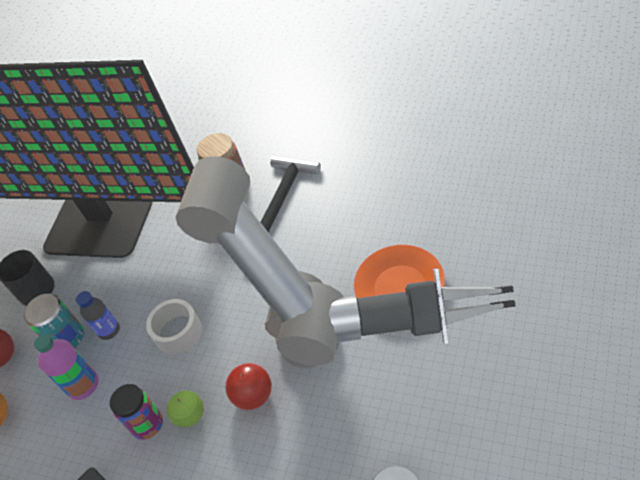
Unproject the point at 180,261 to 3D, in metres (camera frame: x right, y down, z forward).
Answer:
(-0.289, 0.045, 1.619)

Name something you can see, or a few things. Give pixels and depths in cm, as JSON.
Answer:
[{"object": "hammer", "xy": [286, 184], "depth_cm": 166.0}, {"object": "can", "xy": [53, 319], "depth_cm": 145.6}]

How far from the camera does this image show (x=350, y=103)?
1.808 metres

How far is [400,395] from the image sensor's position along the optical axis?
52.70 inches

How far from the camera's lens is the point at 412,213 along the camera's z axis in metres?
1.575

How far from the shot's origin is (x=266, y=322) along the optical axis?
131.5 cm

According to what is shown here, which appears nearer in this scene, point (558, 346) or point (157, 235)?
point (558, 346)

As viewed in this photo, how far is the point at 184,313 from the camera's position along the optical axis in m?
1.522

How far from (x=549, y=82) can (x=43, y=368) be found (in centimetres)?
119.8

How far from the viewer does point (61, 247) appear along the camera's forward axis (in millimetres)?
1697

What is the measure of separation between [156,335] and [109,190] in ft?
1.117

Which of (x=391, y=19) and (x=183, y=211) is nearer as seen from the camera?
(x=183, y=211)

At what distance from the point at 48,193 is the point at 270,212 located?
47.6cm

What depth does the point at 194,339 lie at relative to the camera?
1478 mm

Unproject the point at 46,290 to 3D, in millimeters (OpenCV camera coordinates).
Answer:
(-568, 105, 1621)

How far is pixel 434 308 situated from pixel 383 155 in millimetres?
589

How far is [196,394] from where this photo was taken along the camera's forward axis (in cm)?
137.2

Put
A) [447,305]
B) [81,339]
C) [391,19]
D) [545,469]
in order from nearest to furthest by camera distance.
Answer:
[545,469], [447,305], [81,339], [391,19]
